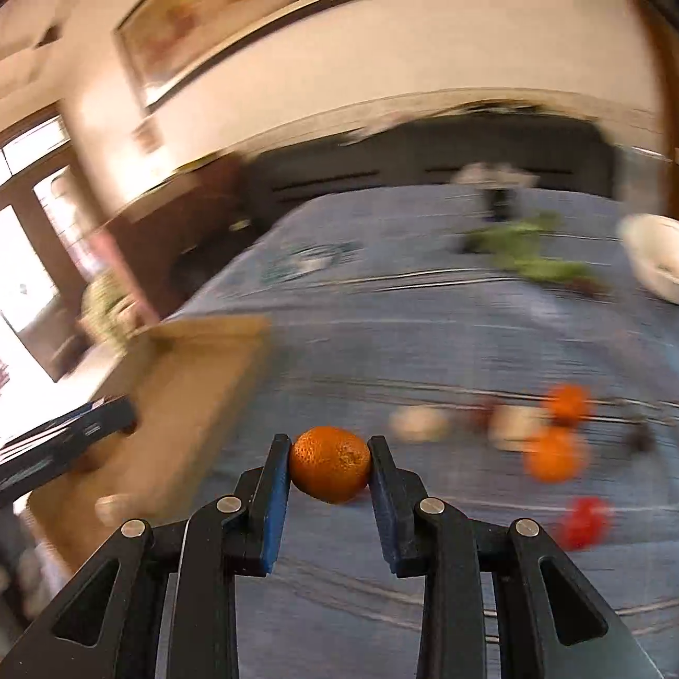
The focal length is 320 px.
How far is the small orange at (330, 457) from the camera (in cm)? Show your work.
Actual size ~ 2.5 cm
Endpoints: (321, 500), (337, 428)
Size in pixels = sqrt((337 - 321)**2 + (500 - 428)**2) = 74 px
Distance = focal length * actual size / size in pixels = 320 * 2.5 / 74 = 10.8 cm
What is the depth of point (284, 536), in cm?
18.6
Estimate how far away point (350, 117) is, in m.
1.224
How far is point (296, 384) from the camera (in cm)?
28.4
